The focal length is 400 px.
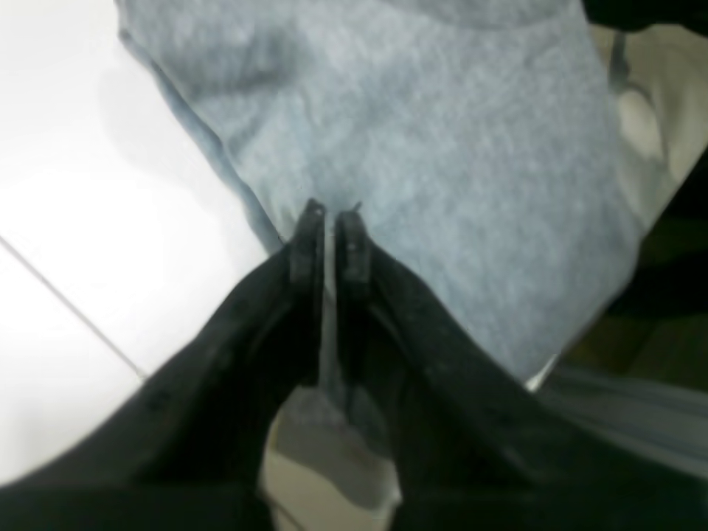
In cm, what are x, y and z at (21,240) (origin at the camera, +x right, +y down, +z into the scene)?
(-11.3, -0.9, 12.9)

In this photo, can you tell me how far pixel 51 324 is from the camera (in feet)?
0.43

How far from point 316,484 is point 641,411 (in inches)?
9.74

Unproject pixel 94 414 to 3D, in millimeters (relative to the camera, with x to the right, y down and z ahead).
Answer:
(-92, 53, 135)

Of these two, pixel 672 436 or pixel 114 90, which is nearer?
pixel 114 90

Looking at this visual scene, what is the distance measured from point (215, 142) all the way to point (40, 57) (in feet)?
0.21

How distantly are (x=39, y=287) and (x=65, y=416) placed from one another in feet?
0.15

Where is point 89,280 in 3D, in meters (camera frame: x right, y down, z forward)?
(-0.094, 0.005, 0.137)

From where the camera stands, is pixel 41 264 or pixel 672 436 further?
pixel 672 436

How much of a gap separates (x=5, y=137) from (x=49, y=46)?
0.04 m

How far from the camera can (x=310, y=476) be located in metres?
0.17

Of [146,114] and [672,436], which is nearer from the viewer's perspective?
[146,114]

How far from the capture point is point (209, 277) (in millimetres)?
154

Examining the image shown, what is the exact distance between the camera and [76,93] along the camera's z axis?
13.7cm

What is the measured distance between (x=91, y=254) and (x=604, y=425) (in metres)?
0.34

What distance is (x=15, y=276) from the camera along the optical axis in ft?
0.42

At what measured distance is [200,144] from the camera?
15.3 cm

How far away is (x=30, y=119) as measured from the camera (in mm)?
131

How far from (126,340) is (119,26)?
11.6cm

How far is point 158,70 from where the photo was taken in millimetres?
149

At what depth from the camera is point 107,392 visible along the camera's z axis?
0.451ft
